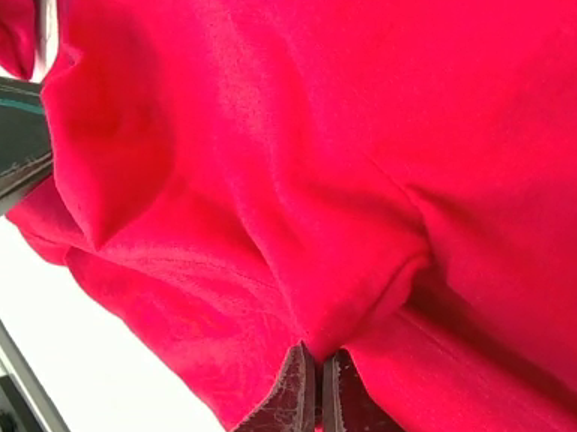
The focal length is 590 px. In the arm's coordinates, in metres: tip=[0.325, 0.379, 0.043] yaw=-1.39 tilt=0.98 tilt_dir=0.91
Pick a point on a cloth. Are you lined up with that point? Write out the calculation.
Cloth: at (490, 156)
Where the gripper would land, going straight down: (360, 348)
Error right in the image: about 0.037 m
Error up in the image: about 0.050 m
Image right, in the arm's axes = (cos(yaw), sin(yaw)) = (cos(-1.39), sin(-1.39)) = (0.180, -0.984)
Image up, in the arm's axes = (-sin(yaw), cos(yaw)) = (0.984, 0.180)
Move = error right * image right + error up * image up = 0.037 * (0.180, -0.984) + 0.050 * (0.984, 0.180) = (0.056, -0.027) m
Target = tip + move = (0.325, 0.379) + (0.056, -0.027) = (0.381, 0.352) m
Distance to move = sqrt(0.056^2 + (-0.027)^2) = 0.062 m
Lined up (within 0.02 m)? 0.062 >= 0.02, so no
